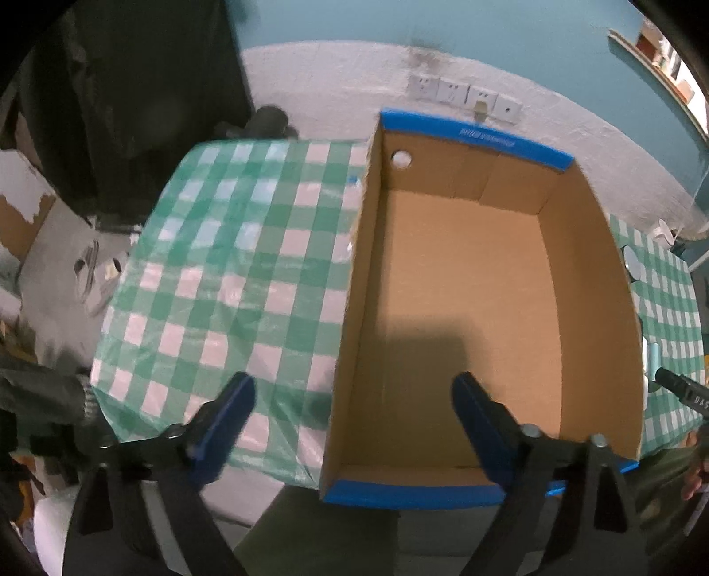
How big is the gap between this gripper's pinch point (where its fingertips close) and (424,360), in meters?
0.126

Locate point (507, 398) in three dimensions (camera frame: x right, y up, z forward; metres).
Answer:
(0.147, -0.096, 0.221)

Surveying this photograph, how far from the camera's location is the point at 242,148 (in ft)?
1.133

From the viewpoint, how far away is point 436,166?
0.886 ft

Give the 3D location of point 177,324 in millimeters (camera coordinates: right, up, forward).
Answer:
(-186, -28, 247)

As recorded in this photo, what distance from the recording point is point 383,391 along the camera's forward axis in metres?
0.226

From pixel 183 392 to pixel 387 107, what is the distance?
0.844m

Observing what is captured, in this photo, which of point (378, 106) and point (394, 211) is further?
point (378, 106)

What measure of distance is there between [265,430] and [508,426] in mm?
199

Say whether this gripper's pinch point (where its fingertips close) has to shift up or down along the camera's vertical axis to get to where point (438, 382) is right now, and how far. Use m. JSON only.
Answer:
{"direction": "down", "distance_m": 0.040}

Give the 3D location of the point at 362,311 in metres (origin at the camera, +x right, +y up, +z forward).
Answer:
(0.007, -0.012, 0.237)

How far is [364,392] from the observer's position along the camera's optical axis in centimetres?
22.6

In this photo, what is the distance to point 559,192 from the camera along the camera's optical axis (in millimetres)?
240

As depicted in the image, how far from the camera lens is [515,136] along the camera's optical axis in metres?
0.207

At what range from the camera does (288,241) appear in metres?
0.286

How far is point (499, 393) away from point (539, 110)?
807mm

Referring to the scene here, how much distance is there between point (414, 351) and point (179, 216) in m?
0.331

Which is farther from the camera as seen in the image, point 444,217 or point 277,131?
point 277,131

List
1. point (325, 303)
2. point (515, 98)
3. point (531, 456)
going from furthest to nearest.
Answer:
point (515, 98) > point (325, 303) > point (531, 456)

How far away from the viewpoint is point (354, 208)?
0.992ft

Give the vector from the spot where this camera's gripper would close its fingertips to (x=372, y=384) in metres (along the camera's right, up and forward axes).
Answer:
(0.016, -0.040, 0.099)

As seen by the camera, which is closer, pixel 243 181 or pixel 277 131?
pixel 243 181

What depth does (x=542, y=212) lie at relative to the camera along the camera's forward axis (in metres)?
0.285

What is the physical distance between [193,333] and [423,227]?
0.269m

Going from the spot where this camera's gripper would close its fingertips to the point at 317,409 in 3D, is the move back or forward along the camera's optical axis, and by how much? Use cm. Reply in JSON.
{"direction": "forward", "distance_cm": 8.8}

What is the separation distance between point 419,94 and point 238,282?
72.5cm

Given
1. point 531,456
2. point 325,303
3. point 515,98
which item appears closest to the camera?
point 531,456
